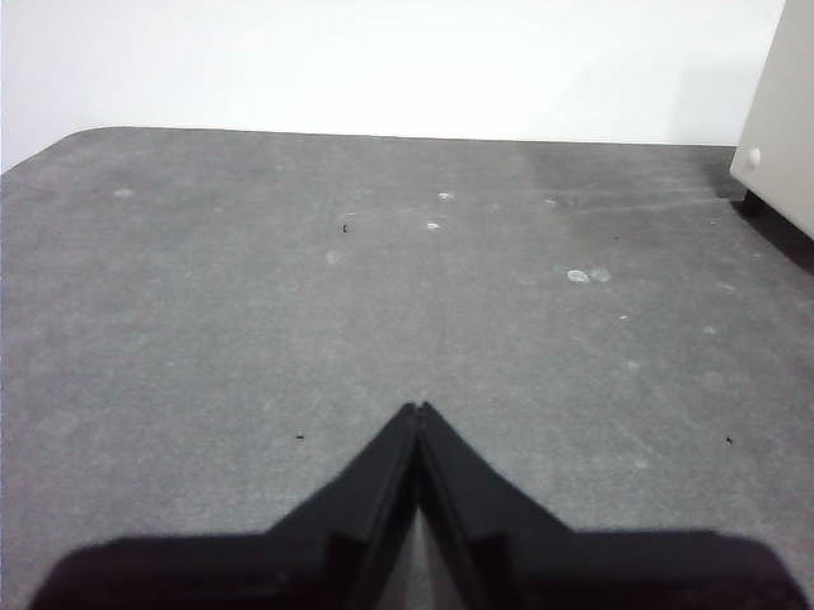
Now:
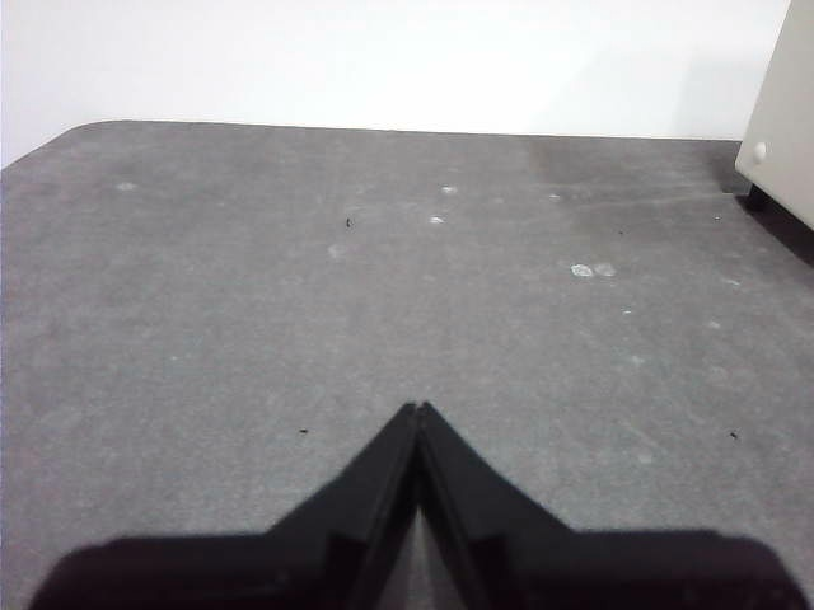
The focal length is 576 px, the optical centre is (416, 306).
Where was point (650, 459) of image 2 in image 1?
[646, 464]
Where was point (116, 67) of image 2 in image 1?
[114, 74]
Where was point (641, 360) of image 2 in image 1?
[637, 365]
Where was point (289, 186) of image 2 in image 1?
[286, 192]
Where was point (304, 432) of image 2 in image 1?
[301, 438]
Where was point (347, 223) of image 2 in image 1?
[344, 228]
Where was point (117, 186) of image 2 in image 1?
[115, 192]
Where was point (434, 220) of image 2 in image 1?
[431, 226]
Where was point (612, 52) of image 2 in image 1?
[608, 59]
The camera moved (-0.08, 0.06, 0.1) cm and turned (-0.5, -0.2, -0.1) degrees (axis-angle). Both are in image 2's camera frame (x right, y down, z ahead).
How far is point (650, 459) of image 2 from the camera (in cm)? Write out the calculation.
Match in image 1: (646, 464)
Lens distortion: small
Corrected for the turn = (646, 464) rotated by (0.5, 0.2, 0.1) degrees = (648, 459)
Parallax in x = 648 - 650 = -2 px, too small to triangulate
Depth: about 27.9 cm
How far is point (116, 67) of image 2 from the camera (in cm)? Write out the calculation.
Match in image 1: (114, 74)
Lens distortion: small
Corrected for the turn = (114, 74) rotated by (0.5, 0.2, 0.1) degrees = (116, 68)
Parallax in y = 68 - 67 = 1 px, too small to triangulate
Depth: about 65.9 cm
